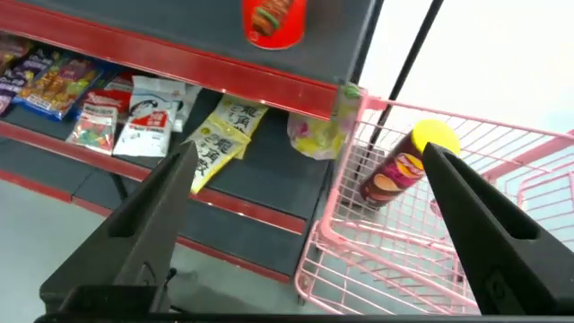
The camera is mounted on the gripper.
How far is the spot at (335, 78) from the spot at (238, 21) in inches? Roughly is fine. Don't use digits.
Five inches
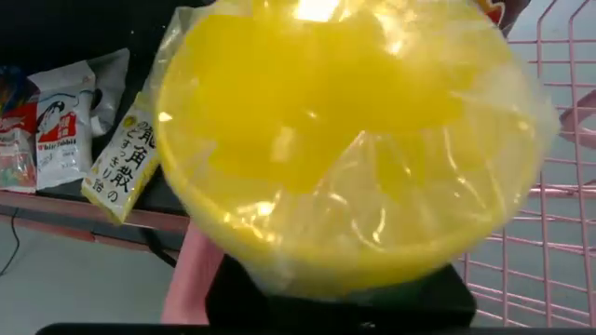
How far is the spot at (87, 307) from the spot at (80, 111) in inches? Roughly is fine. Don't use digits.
Thirty-three inches
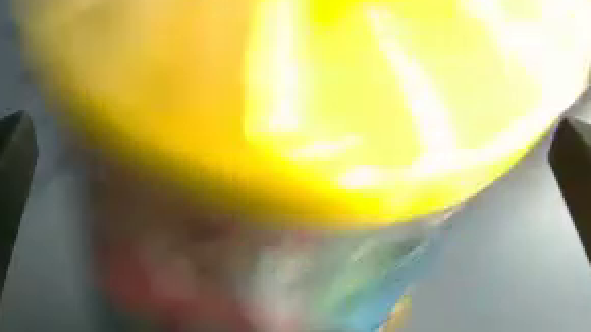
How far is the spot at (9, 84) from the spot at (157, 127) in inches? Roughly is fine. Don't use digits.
Eight inches
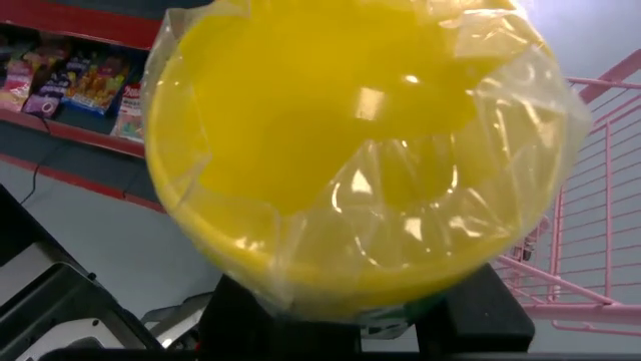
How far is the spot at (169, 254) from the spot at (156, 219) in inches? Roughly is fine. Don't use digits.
Six inches
